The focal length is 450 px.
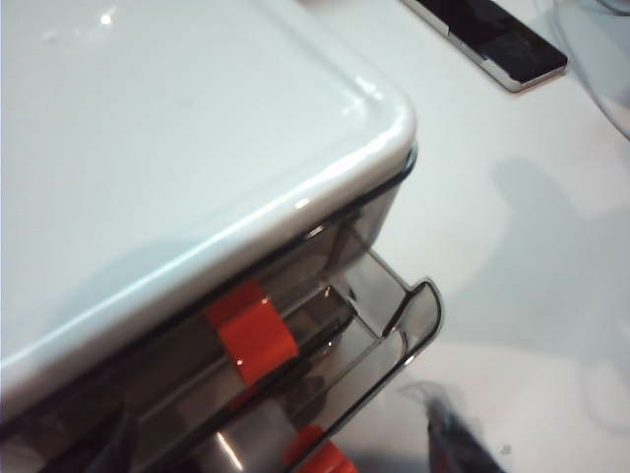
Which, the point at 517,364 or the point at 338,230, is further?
the point at 517,364

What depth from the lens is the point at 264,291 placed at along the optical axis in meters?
0.119

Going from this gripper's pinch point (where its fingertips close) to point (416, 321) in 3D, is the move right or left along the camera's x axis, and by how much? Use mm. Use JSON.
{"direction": "right", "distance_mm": 45}

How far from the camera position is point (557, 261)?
0.957 ft

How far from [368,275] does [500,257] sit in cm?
15.2

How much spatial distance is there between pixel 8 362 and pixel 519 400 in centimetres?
23.8

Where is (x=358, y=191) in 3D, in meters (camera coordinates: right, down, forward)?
(0.009, -0.011, 0.111)

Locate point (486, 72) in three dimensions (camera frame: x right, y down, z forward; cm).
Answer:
(14.1, -14.2, 38.7)

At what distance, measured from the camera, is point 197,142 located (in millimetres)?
103

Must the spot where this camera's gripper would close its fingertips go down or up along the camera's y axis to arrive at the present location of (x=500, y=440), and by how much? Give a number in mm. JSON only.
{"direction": "down", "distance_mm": 65}

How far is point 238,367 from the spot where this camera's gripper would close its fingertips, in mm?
19

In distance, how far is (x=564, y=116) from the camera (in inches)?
14.58

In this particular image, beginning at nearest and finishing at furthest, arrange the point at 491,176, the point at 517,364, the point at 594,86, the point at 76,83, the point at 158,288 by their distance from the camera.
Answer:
1. the point at 158,288
2. the point at 76,83
3. the point at 517,364
4. the point at 491,176
5. the point at 594,86

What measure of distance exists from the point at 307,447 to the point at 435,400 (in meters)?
0.112

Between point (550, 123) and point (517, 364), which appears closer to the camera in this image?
point (517, 364)

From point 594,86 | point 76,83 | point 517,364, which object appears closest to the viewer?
point 76,83

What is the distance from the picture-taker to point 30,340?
0.074 m

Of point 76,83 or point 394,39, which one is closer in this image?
point 76,83

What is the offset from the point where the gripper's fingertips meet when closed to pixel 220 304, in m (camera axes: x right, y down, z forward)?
(-0.016, -0.022, 0.012)

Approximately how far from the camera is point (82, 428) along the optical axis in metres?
0.104

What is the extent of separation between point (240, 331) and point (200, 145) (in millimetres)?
46

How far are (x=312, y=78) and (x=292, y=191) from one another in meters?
0.037

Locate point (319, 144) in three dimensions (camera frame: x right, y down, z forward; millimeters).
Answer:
(-1, -22, 106)

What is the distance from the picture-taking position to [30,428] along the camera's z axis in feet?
0.279

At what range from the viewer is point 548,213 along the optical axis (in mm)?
313

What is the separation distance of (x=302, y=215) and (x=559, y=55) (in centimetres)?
39.8

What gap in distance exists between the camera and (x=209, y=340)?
4.59 inches
